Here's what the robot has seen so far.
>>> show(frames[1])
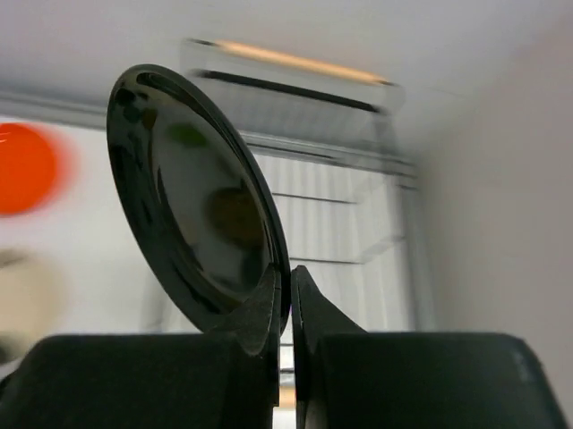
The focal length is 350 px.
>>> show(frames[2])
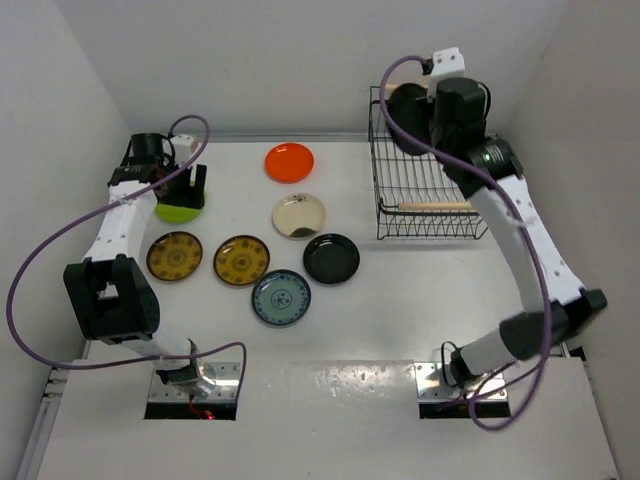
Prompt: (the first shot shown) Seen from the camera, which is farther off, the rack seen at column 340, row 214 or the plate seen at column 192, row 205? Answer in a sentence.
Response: The rack is deeper.

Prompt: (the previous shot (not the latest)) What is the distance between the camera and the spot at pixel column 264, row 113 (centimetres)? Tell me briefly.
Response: 61.5 centimeters from the camera.

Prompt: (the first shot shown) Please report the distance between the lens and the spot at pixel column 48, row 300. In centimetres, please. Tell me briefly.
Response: 46.6 centimeters from the camera.

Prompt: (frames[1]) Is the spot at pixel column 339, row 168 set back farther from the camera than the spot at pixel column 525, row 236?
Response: yes

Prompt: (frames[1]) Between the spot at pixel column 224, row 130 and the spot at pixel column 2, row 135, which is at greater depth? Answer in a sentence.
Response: I think the spot at pixel column 2, row 135.

